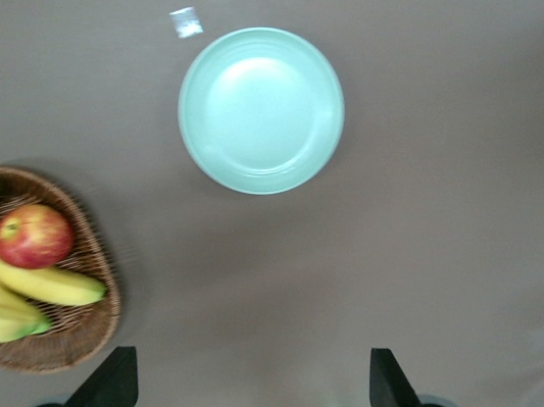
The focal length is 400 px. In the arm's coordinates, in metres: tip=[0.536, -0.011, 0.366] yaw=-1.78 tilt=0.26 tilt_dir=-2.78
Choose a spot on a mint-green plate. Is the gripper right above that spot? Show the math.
Mint-green plate: at (261, 105)
Where the gripper would land: (230, 172)
Gap right in the image ≈ 0.044 m
Gap up in the image ≈ 0.081 m
Image right, in the arm's axes = (cos(yaw), sin(yaw)) = (cos(-1.78), sin(-1.78)) = (-0.208, -0.978)
Image up, in the arm's axes = (-sin(yaw), cos(yaw)) = (0.978, -0.208)
Move = gap right × image right + gap up × image up = 0.044 × (-0.208, -0.978) + 0.081 × (0.978, -0.208) = (0.070, -0.060) m
Target = tip + move = (0.536, -0.011) + (0.070, -0.060) = (0.606, -0.071) m
Distance to move = √(0.070² + (-0.060)²) = 0.092 m
Lined up (within 0.02 m)? 0.092 ≥ 0.02, so no
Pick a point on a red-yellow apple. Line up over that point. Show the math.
Red-yellow apple: at (35, 236)
Where the gripper would land: (230, 172)
Gap right in the image ≈ -0.218 m
Gap up in the image ≈ -0.048 m
Image right, in the arm's axes = (cos(yaw), sin(yaw)) = (cos(-1.78), sin(-1.78)) = (-0.208, -0.978)
Image up, in the arm's axes = (-sin(yaw), cos(yaw)) = (0.978, -0.208)
Move = gap right × image right + gap up × image up = -0.218 × (-0.208, -0.978) + (-0.048) × (0.978, -0.208) = (-0.002, 0.223) m
Target = tip + move = (0.536, -0.011) + (-0.002, 0.223) = (0.534, 0.212) m
Distance to move = √((-0.002)² + 0.223²) = 0.223 m
Lined up before the move (within 0.02 m)? 0.223 ≥ 0.02, so no
